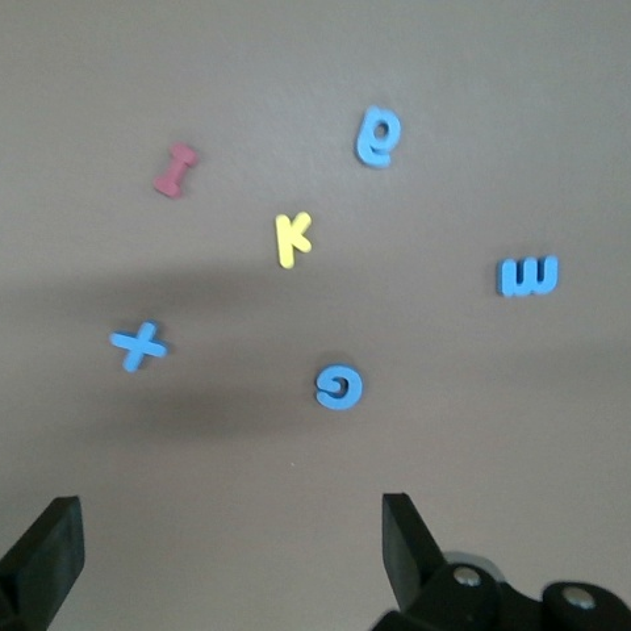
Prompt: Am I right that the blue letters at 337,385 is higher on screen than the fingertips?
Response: yes

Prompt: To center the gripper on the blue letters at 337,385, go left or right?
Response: right

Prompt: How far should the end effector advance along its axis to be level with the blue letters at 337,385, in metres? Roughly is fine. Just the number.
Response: 0.19

